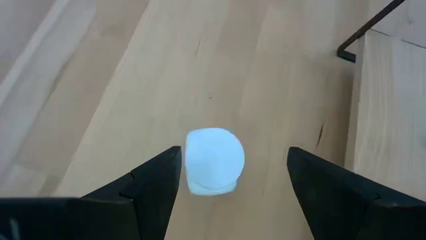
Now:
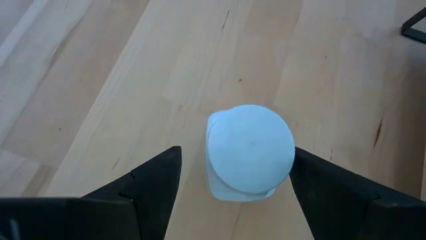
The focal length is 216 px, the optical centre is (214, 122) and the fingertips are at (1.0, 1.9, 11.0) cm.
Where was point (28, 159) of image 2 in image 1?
[36, 171]
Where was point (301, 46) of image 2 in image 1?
[259, 67]
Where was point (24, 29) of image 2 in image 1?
[26, 61]
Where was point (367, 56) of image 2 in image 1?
[311, 74]
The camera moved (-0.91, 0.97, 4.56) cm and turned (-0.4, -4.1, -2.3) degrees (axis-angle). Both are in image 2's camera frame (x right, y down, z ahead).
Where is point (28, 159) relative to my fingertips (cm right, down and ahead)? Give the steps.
Match in image 1: (36, 171)
Lens distortion: small
Corrected for the turn = (36, 171) rotated by (0.4, 4.1, 2.3) degrees = (59, 160)
Shift in x = 59 - 28 = 31 px
Pixels from centre = 59 - 214 = -155 px
Depth = (focal length × move right - pixels from centre × move ahead) / shift = (216 × (-0.91) - (-155) × 4.56) / 31 = (-196.56 - (-706.8)) / 31 = 510.24 / 31 = 16.5 cm
Right of the camera ≈ -14.5 cm
Down from the camera ≈ 2.9 cm
Offset = (right, down, depth) - fingertips = (-14.5, 2.9, 16.5) - (1.0, 1.9, 11.0) = (-15.5, 1.0, 5.5) cm
Would closing now pinch that exact spot? no
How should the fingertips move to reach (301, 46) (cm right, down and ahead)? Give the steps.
Match in image 1: (259, 67)
Lens distortion: small
Corrected for the turn = (259, 67) rotated by (0.4, 4.1, 2.3) degrees = (278, 67)
Shift in x = 278 - 301 = -23 px
Pixels from centre = 278 - 214 = 64 px
Depth = (focal length × move right - pixels from centre × move ahead) / shift = (216 × (-0.91) - 64 × 4.56) / (-23) = (-196.56 - 291.84) / (-23) = -488.4 / (-23) = 21.2 cm
Right of the camera = (x - centre x) × depth / focal length = (301 - 214) × 21.2 / 216 = 8.5 cm
Down from the camera = (y - centre y) × depth / focal length = (46 - 122) × 21.2 / 216 = -7.5 cm
Offset = (right, down, depth) - fingertips = (8.5, -7.5, 21.2) - (1.0, 1.9, 11.0) = (7.5, -9.4, 10.2) cm
Would closing now pinch that exact spot? no
